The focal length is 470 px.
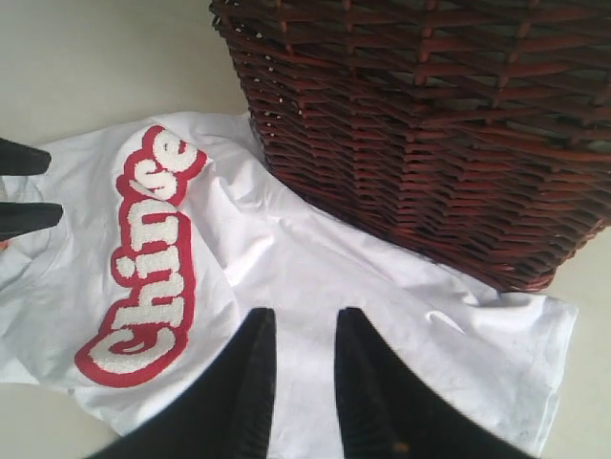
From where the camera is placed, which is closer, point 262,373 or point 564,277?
point 262,373

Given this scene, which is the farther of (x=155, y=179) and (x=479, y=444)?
(x=155, y=179)

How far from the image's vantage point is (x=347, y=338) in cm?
9.9

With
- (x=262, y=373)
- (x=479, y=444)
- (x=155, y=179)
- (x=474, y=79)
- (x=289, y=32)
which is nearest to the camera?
(x=479, y=444)

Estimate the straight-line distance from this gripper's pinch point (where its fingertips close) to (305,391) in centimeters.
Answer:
29.0

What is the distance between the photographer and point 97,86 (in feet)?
1.981

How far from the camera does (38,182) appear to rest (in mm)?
522

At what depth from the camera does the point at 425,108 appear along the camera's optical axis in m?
0.260

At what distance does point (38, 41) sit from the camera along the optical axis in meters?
0.663

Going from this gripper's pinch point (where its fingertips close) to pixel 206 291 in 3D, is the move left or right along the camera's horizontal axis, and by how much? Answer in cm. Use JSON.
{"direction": "left", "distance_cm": 9.1}

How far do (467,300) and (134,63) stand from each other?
1.630 ft

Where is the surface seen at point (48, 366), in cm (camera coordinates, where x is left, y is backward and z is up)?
(22.0, -41.2, -13.4)

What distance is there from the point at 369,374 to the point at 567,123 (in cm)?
19.4

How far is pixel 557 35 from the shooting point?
189 mm

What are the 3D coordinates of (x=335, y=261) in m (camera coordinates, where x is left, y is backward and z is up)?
(-0.030, -0.440, -0.047)

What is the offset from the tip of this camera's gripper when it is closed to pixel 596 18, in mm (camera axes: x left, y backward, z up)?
(-107, -56, 105)

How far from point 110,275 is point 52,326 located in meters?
0.064

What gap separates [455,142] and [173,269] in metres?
0.288

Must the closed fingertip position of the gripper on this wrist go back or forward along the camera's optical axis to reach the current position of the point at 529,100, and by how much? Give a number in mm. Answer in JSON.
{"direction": "forward", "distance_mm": 104}

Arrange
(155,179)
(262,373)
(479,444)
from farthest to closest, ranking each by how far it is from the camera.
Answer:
(155,179), (262,373), (479,444)

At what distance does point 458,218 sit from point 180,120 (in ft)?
1.120

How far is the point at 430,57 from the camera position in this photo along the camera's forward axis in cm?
23.2

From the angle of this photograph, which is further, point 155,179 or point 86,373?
point 155,179

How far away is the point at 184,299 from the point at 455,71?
0.312 metres

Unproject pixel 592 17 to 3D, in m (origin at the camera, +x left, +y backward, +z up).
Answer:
(-0.107, -0.176, 0.072)

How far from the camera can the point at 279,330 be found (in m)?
0.416

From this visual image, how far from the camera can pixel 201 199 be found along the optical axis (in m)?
0.486
